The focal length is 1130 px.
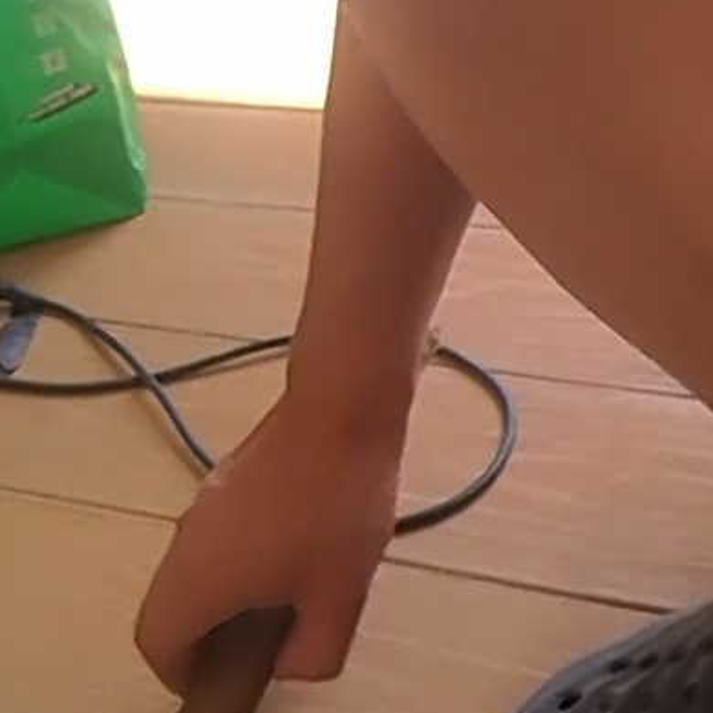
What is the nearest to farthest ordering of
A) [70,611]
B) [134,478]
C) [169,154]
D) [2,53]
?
1. [70,611]
2. [134,478]
3. [2,53]
4. [169,154]

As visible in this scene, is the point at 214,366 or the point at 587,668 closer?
the point at 587,668

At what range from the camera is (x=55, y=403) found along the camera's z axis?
0.70 metres

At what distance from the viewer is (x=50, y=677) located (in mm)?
559

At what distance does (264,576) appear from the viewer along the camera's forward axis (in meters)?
0.44

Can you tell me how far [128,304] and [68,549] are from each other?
20.6 cm

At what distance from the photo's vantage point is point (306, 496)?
44.9cm

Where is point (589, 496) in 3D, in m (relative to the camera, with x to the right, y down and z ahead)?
(0.122, 0.072, 0.591)

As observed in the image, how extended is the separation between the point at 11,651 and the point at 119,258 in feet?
1.11

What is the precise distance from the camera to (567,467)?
1.994ft

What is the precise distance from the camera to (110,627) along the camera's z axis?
581 millimetres

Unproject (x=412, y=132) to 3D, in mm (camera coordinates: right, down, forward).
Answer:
(23, -90, 447)

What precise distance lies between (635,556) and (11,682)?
1.013ft

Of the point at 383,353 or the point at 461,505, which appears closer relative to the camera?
the point at 383,353

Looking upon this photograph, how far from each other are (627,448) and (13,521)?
0.34 m

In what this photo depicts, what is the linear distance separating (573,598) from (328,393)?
18.1 centimetres

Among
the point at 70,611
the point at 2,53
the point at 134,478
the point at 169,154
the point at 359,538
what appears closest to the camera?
the point at 359,538

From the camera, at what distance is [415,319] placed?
1.497 ft

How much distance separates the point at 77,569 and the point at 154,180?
37.1 centimetres

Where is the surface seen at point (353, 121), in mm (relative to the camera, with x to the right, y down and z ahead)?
(-1, -94, 449)

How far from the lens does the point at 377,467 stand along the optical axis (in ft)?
1.47

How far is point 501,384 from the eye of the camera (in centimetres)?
66.0
